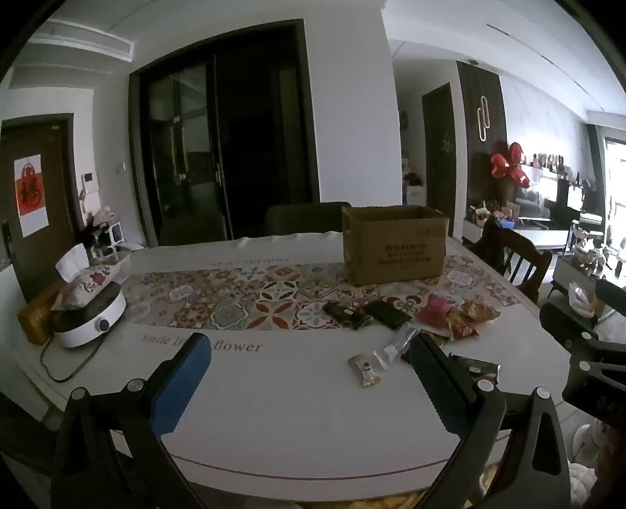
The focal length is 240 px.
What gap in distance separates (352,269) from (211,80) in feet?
6.033

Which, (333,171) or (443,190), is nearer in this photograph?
(333,171)

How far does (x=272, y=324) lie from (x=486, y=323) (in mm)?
410

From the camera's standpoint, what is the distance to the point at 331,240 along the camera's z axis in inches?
33.18

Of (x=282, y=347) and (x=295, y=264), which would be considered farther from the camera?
(x=295, y=264)

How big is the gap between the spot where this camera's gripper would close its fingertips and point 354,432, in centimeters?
19.2

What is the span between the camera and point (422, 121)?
296.7cm

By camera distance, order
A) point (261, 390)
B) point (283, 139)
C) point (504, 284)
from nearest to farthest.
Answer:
point (261, 390)
point (504, 284)
point (283, 139)

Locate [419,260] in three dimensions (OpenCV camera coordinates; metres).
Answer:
(0.249, -0.012, 0.511)

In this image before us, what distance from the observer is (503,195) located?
2.066 meters

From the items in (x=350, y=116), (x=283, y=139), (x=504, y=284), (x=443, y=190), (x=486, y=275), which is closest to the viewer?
(x=504, y=284)

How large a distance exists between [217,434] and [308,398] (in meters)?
0.128

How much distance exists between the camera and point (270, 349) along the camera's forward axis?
376 millimetres

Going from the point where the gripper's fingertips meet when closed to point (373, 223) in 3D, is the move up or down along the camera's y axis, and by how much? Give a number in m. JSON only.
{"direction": "up", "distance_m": 0.120}

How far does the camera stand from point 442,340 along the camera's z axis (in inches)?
13.21

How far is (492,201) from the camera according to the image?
7.084 ft

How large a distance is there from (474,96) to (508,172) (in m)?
0.943

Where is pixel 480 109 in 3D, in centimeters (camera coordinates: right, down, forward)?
(187.2, -172.2, 172.4)

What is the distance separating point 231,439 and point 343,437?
132 mm

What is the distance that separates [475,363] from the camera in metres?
0.271

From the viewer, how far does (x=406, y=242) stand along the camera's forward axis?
0.490 m

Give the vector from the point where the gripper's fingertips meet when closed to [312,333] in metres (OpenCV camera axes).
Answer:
(0.005, 0.081, 0.273)

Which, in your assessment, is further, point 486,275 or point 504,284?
point 486,275

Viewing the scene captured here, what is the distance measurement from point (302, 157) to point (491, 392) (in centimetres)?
173.0

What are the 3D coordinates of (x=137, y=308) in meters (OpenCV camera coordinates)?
(-0.453, 0.110, 0.506)

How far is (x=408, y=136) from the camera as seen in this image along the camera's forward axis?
3567 mm

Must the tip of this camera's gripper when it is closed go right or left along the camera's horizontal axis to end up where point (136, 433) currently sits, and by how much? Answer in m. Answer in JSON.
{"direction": "left", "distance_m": 0.050}
